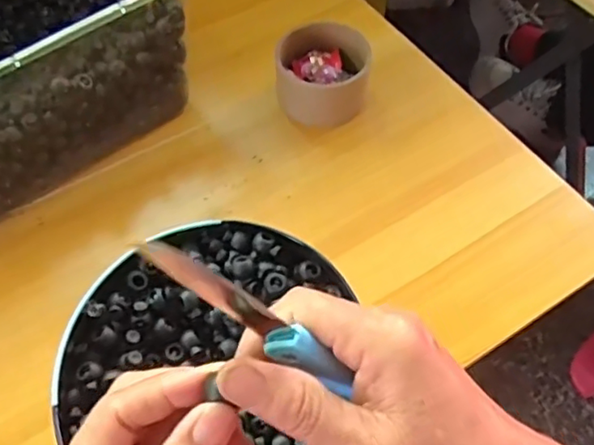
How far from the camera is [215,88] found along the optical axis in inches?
22.30

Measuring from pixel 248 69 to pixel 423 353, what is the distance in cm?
41.3

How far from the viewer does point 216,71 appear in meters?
0.581

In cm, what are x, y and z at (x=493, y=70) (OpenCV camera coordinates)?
(37.3, -28.8, 113.4)

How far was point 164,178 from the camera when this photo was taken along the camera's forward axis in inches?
20.13

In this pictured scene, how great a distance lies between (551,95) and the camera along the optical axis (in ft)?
3.493

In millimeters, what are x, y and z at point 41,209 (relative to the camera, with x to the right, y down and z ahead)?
(-210, -10, 490)

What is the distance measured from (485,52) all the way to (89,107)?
100.1cm

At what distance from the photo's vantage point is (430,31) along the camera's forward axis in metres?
1.364

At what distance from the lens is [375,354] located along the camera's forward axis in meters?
0.227

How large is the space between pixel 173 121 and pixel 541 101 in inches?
30.62

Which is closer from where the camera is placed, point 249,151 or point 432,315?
point 432,315

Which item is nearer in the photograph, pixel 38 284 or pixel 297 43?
pixel 38 284

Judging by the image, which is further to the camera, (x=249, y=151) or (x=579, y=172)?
(x=579, y=172)

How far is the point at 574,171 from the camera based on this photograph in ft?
3.232

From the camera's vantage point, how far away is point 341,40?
525 millimetres

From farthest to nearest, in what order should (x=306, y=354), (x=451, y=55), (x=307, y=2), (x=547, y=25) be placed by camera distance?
1. (x=451, y=55)
2. (x=547, y=25)
3. (x=307, y=2)
4. (x=306, y=354)

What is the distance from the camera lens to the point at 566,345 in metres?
0.966

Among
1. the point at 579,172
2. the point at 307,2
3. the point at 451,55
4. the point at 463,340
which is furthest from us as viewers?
the point at 451,55

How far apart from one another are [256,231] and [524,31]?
0.992 metres

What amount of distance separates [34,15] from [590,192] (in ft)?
3.364

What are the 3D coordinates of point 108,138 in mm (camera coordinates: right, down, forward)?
(-159, -71, 502)

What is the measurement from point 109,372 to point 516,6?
1153 millimetres
